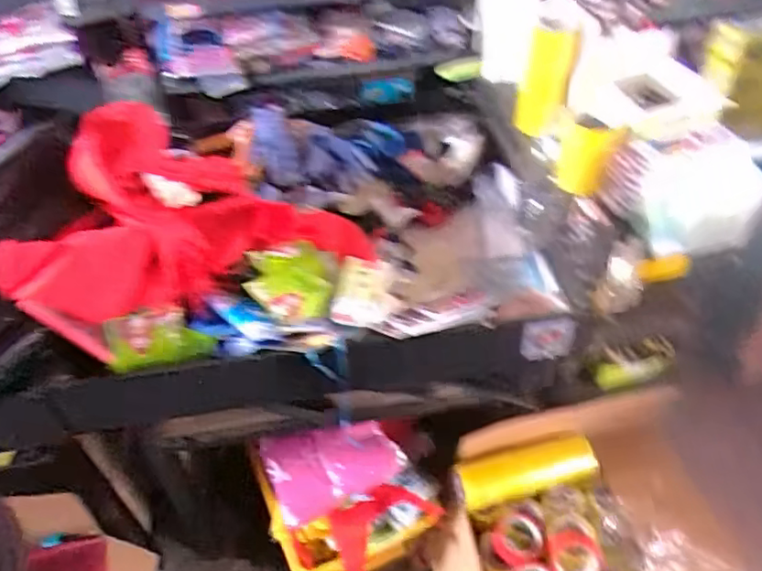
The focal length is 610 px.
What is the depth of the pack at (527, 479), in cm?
134.9
